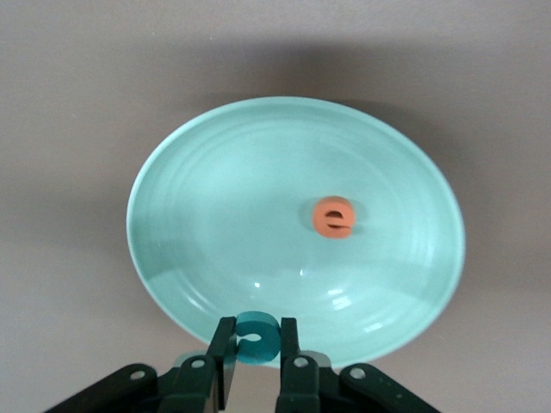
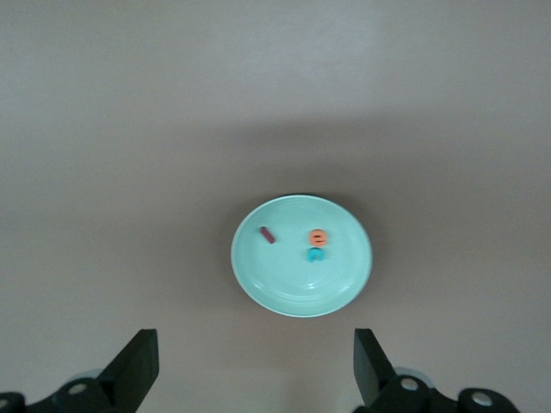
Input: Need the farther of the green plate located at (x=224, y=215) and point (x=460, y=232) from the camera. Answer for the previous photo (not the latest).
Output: The green plate located at (x=224, y=215).
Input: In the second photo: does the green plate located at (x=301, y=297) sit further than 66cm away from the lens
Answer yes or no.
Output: No.
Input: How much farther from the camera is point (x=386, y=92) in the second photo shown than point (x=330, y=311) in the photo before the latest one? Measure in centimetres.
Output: 16.7cm.
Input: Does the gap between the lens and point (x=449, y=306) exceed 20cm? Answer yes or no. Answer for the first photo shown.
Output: Yes.
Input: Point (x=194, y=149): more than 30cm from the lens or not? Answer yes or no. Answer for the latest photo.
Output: Yes.
